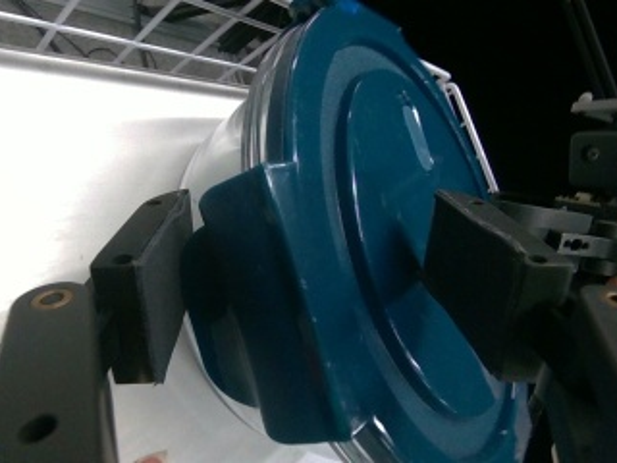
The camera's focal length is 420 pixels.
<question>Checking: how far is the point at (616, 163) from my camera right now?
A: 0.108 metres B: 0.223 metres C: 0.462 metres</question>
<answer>B</answer>
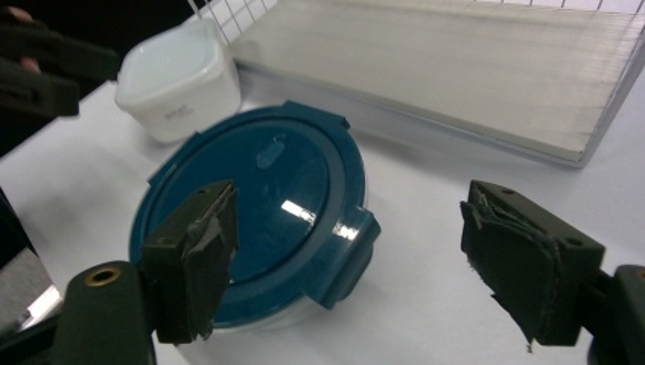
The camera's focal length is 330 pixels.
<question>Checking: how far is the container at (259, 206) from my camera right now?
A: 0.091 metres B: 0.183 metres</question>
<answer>B</answer>
